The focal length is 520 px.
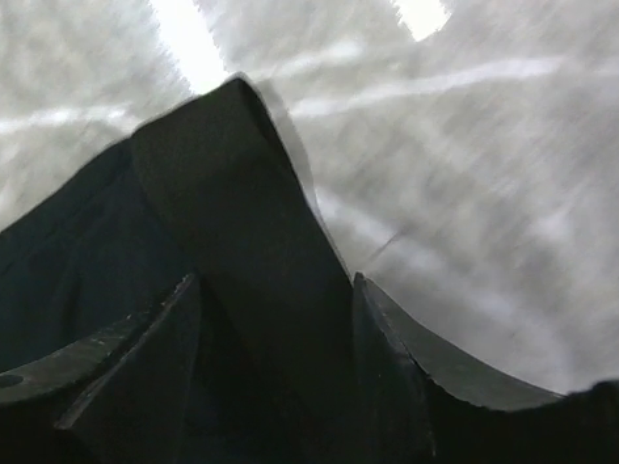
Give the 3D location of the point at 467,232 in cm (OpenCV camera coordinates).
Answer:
(4.3, 0.0, 14.3)

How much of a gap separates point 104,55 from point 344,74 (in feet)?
0.23

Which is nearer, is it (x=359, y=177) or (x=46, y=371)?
(x=46, y=371)

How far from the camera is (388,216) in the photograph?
145 mm

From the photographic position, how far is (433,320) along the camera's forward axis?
150 millimetres

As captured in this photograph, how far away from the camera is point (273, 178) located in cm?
14.2

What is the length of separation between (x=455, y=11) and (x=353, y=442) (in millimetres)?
123

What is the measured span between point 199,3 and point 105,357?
10.1cm

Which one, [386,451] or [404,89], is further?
[404,89]

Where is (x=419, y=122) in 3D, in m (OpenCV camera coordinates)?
(0.029, -0.029, 0.138)

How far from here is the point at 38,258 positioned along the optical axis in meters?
0.16

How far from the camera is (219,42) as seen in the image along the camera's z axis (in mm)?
142

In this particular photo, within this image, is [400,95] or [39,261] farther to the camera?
[39,261]

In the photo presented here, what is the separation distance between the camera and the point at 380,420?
0.317ft

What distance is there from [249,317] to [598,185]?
0.10 m

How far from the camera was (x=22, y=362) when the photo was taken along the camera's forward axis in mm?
174

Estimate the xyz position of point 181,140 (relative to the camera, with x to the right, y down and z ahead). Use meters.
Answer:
(-0.036, -0.026, 0.144)

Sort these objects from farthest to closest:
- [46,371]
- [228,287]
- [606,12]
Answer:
[228,287], [606,12], [46,371]

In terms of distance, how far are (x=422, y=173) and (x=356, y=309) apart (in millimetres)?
41

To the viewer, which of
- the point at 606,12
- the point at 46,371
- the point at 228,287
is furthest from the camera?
the point at 228,287

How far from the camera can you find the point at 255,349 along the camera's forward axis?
154 millimetres

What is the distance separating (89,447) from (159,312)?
0.141 ft

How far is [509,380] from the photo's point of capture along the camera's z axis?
0.08 metres
